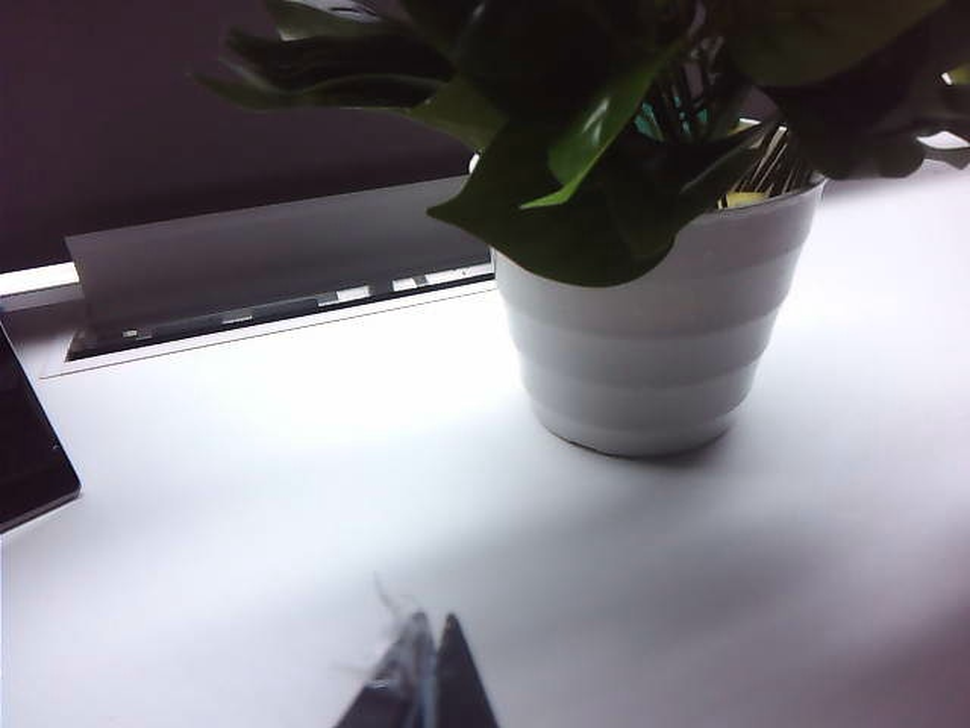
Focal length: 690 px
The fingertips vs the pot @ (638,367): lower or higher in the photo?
In the photo, the fingertips appear lower than the pot @ (638,367).

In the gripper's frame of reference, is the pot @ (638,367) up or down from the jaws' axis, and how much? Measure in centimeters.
The gripper should go 6.7 cm down.

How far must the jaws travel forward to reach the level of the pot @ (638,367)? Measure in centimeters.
Close to 19.7 cm.

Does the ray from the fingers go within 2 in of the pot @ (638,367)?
No

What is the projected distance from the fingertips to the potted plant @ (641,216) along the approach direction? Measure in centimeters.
Still 11.1 cm.

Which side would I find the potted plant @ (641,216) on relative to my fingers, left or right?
Pretty sure it's right.

